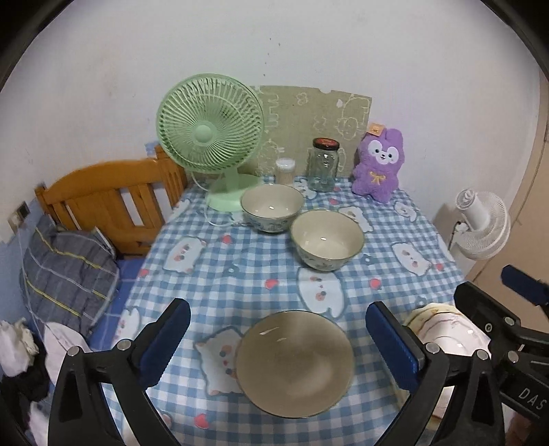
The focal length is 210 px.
Q1. depth check: the spot at pixel (162, 188) beyond the spot at pixel (445, 248)?
1. No
2. Yes
A1. 2

Q2. Which of the spot at pixel (406, 358) and the spot at pixel (162, 200) is the camera farther from?
1. the spot at pixel (406, 358)
2. the spot at pixel (162, 200)
A2. 2

Q3. Who's closer to the camera, the spot at pixel (374, 271) or the spot at pixel (420, 236)?
1. the spot at pixel (374, 271)
2. the spot at pixel (420, 236)
A3. 1

Q4. how far is the spot at pixel (345, 189) from the spot at pixel (162, 188) in real life
1. 39.0 centimetres
2. 59.8 centimetres
A4. 2

Q5. Give me the depth of the spot at pixel (345, 189).
1. 12.2 centimetres
2. 58.7 centimetres
3. 5.6 centimetres
4. 26.8 centimetres
A5. 2

